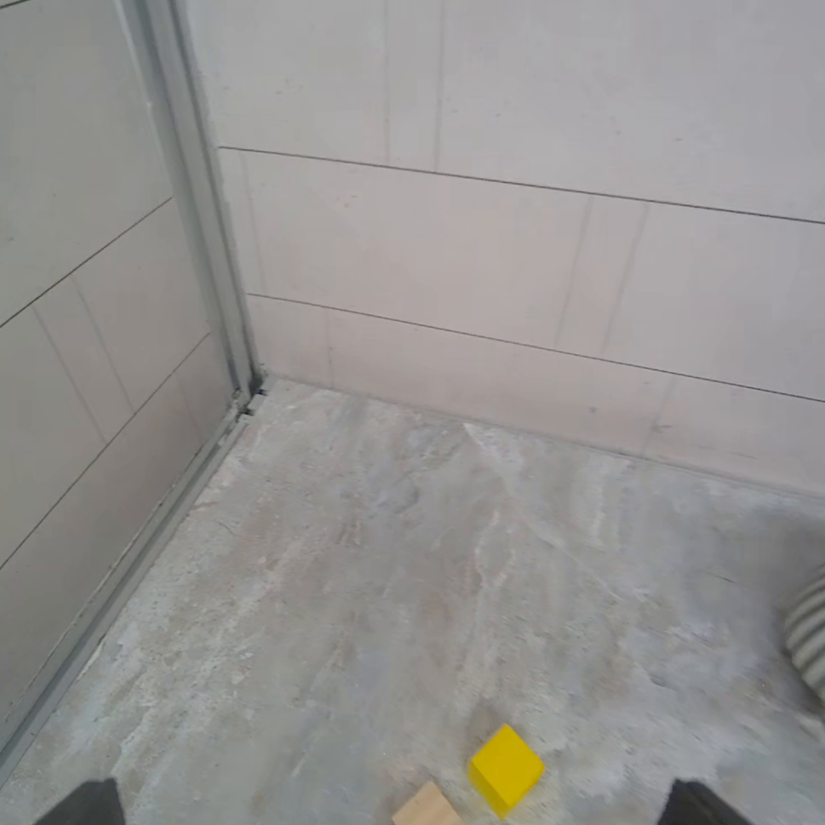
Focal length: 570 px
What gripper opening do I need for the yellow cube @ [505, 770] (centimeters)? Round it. 4cm
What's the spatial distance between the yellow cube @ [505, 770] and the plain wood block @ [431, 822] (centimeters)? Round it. Just about 5cm.
